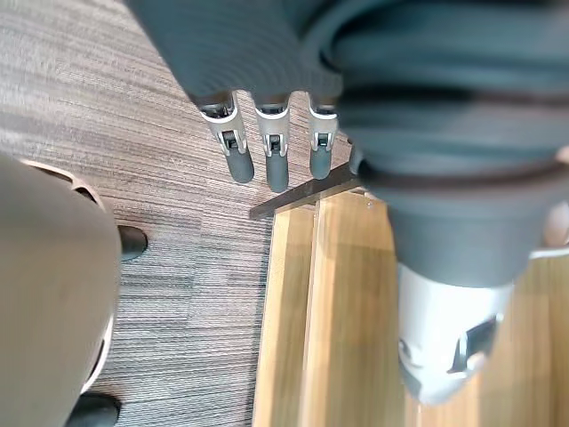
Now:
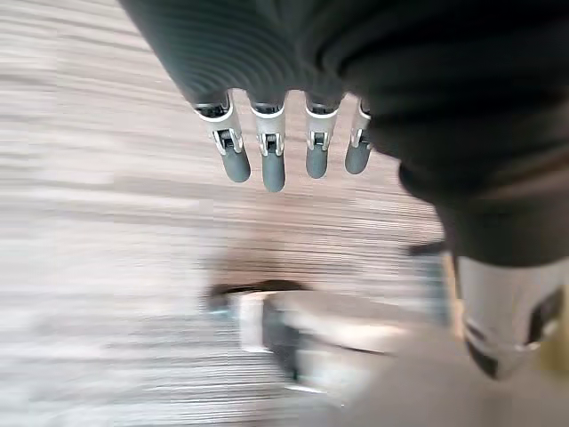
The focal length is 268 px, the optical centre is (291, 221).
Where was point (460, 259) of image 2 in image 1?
on the gripper
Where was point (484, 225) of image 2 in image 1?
on the gripper
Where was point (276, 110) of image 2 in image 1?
on the gripper
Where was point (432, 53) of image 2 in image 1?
on the gripper
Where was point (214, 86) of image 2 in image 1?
on the gripper
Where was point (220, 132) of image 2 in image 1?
on the gripper
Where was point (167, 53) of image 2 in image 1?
on the gripper
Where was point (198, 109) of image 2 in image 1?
on the gripper
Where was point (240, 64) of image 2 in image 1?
on the gripper
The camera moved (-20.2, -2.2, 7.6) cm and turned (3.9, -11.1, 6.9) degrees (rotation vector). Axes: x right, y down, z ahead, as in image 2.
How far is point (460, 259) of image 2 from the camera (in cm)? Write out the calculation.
In image 1: it moves with the camera, so can't triangulate
Estimated depth ≈ 6.8 cm
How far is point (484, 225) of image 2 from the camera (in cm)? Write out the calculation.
In image 1: it moves with the camera, so can't triangulate
Estimated depth ≈ 5.8 cm
